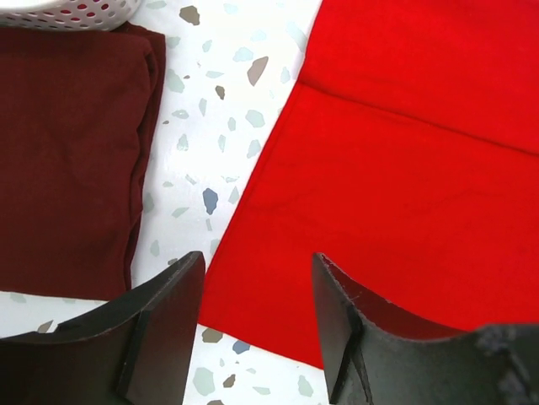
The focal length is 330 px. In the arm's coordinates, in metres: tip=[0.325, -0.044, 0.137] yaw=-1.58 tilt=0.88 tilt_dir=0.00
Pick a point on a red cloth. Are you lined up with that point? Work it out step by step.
Red cloth: pixel (81, 92)
Going straight down, the gripper lands at: (265, 240)
Gap right in the image: about -0.143 m
Gap up in the image: about 0.116 m
Image right, in the arm's axes = (cos(yaw), sin(yaw)) = (cos(-1.58), sin(-1.58)) = (-0.009, -1.000)
Image up, in the arm's axes = (-sin(yaw), cos(yaw)) = (1.000, -0.009)
Move = gap right * image right + gap up * image up = -0.143 * (-0.009, -1.000) + 0.116 * (1.000, -0.009) = (0.117, 0.142) m
Goal = tip + move = (0.325, -0.044) + (0.117, 0.142) = (0.442, 0.098) m
Distance to move = sqrt(0.117^2 + 0.142^2) = 0.184 m
Lined up (within 0.02 m)? 0.184 >= 0.02, so no
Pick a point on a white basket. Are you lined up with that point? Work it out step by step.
White basket: pixel (73, 14)
Going straight down, the gripper lands at: (265, 240)
Gap right in the image: about -0.133 m
Gap up in the image: about 0.161 m
Image right, in the arm's axes = (cos(yaw), sin(yaw)) = (cos(-1.58), sin(-1.58)) = (-0.009, -1.000)
Image up, in the arm's axes = (-sin(yaw), cos(yaw)) = (1.000, -0.009)
Move = gap right * image right + gap up * image up = -0.133 * (-0.009, -1.000) + 0.161 * (1.000, -0.009) = (0.162, 0.132) m
Goal = tip + move = (0.325, -0.044) + (0.162, 0.132) = (0.487, 0.088) m
Distance to move = sqrt(0.162^2 + 0.132^2) = 0.209 m
Lined up (within 0.02 m)? 0.209 >= 0.02, so no
